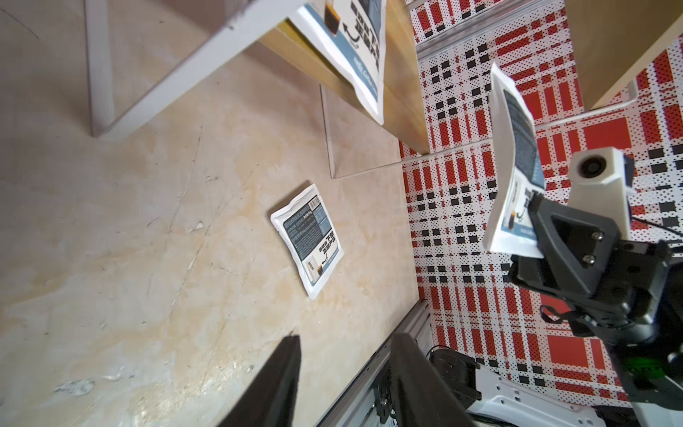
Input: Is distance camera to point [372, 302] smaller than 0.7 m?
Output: yep
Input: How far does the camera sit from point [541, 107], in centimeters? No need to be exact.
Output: Around 62 cm.
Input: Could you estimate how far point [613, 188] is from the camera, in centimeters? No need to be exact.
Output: Maybe 23 cm.
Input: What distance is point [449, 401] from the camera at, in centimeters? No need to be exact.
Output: 6 cm.
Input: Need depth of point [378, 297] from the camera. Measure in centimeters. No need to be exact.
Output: It's about 49 cm away.
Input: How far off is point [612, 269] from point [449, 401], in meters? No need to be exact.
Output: Estimated: 0.23 m.
